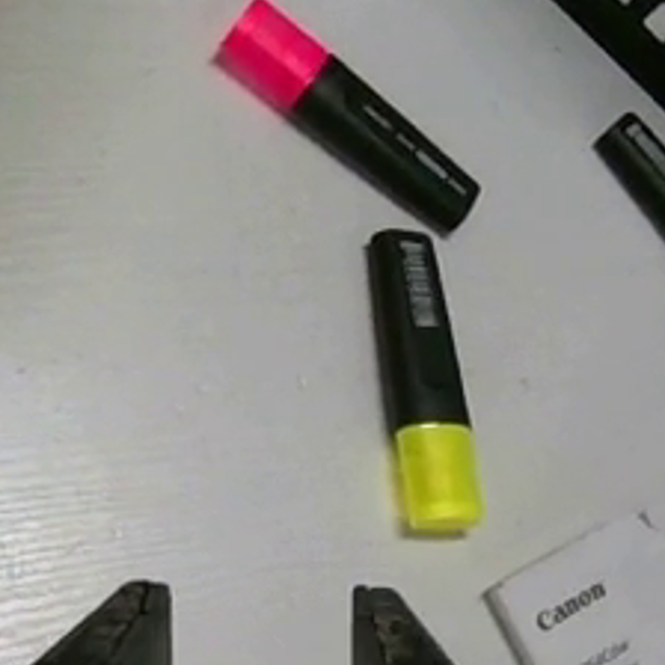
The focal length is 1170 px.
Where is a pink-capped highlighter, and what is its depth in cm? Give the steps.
Location: (292, 69)
Opposite edges: (236, 26), (466, 213)
Apparent span = sqrt((466 - 236)^2 + (213 - 26)^2) = 296 px
True span ≈ 10.3 cm
Distance from the camera = focal length * true span / apparent span = 1170 * 10.3 / 296 = 40.7 cm
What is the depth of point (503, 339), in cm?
42.3
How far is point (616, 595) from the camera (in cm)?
39.7
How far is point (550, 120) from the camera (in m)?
0.469
